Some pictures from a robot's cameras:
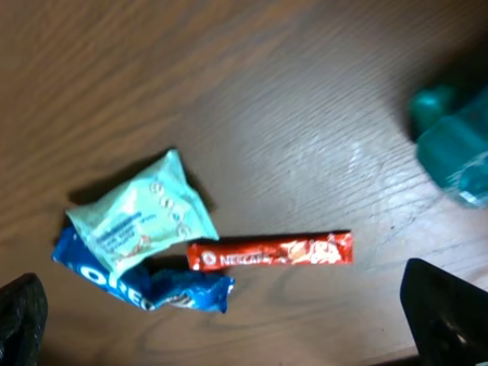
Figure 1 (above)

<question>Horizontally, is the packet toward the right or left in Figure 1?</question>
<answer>Left.</answer>
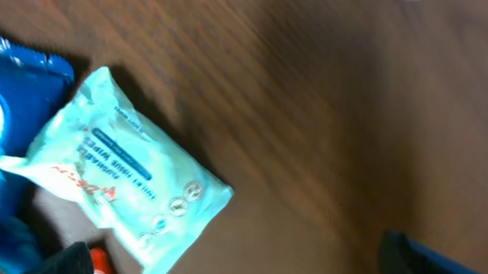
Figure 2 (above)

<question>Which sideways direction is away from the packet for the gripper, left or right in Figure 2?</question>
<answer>Right.</answer>
